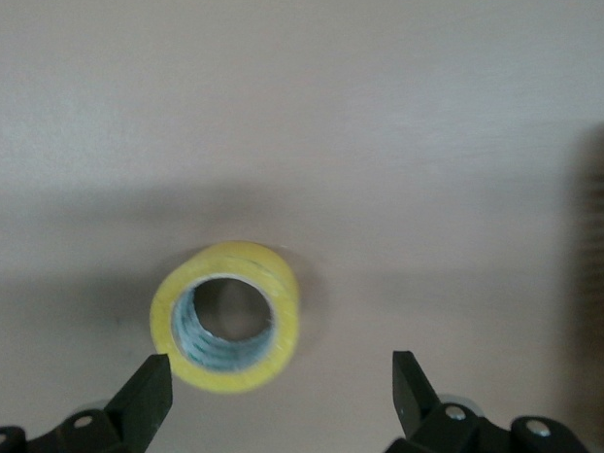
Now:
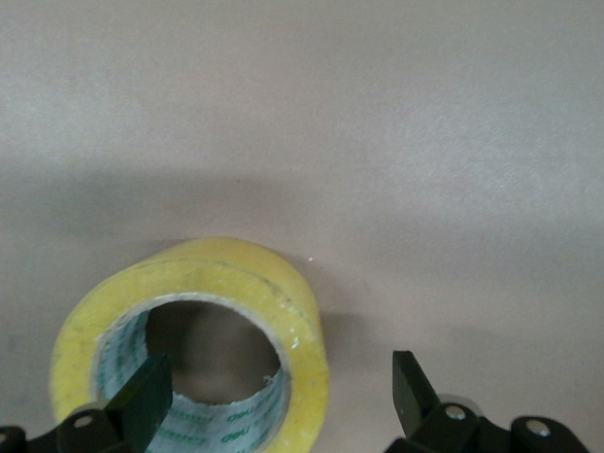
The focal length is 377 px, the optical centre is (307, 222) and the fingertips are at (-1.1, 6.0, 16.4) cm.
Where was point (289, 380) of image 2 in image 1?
[279, 327]
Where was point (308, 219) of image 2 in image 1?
[285, 217]
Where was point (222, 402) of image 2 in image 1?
[244, 339]
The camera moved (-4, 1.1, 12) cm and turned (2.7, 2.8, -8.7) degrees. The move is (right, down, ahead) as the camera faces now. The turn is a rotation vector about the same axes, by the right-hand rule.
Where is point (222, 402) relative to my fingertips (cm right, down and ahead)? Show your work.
Same point in image 1: (244, 339)
Lens distortion: small
Without the rotation = (244, 339) rotated by (-2.7, -2.8, 8.7) degrees = (205, 347)
Parallax in y = 347 − 402 = -55 px
Pixels from centre = 347 − 222 = 125 px
Depth = (focal length × move down − pixels from centre × move ahead) ÷ parallax = (377 × 1.1 − 125 × 12) ÷ (-55) = (414.7 − 1500) ÷ (-55) = -1085.3 ÷ (-55) = 19.7 cm
Right of the camera = (x − centre x) × depth ÷ focal length = (222 − 307) × 19.7 ÷ 377 = -4.4 cm
Down from the camera = (y − centre y) × depth ÷ focal length = (402 − 222) × 19.7 ÷ 377 = 9.4 cm
Offset = (right, down, depth) − fingertips = (-4.4, 9.4, 19.7) − (-1.1, 6.0, 16.4) = (-3.3, 3.4, 3.3) cm
Between the fingers? no
